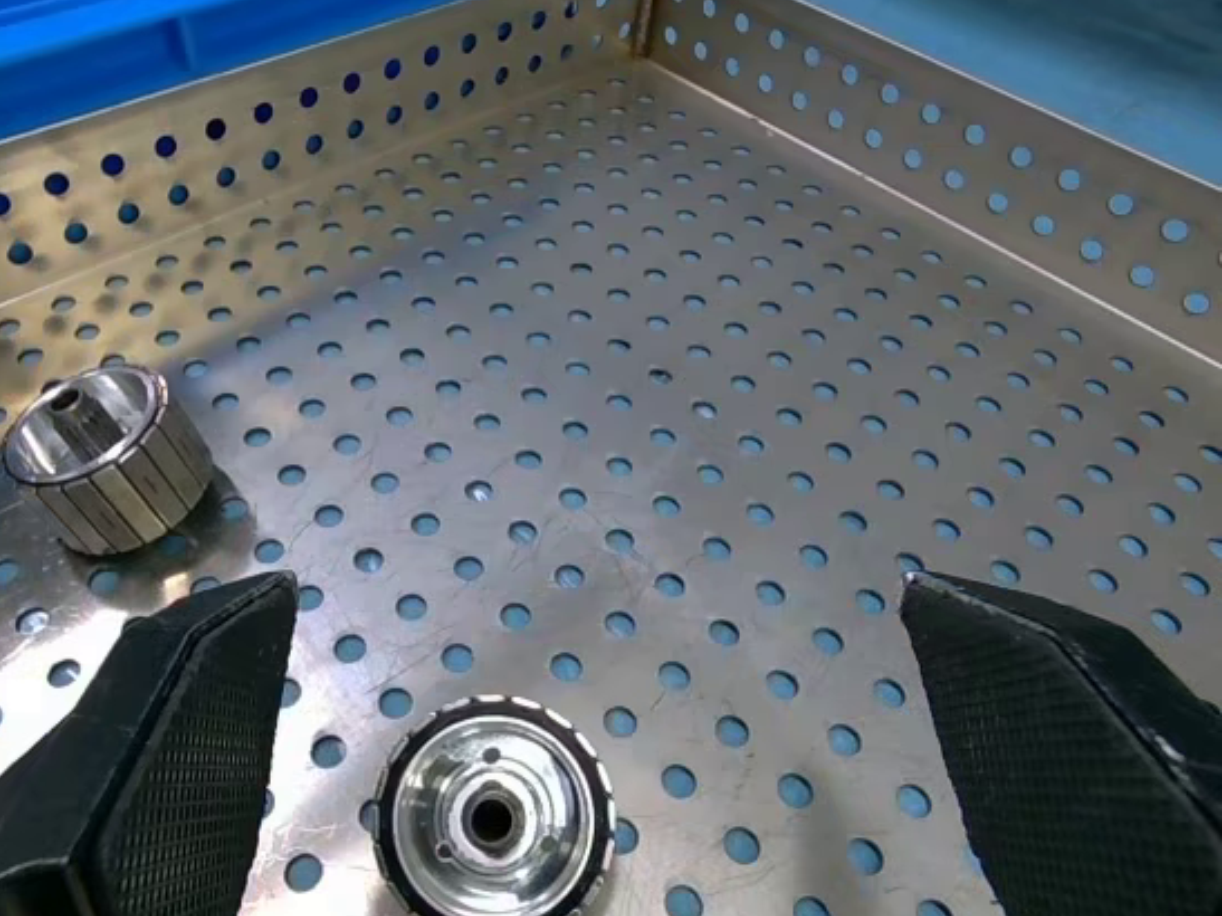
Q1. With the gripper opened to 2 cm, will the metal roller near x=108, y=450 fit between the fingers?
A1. No

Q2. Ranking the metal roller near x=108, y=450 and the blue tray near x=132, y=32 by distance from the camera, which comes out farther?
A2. The blue tray

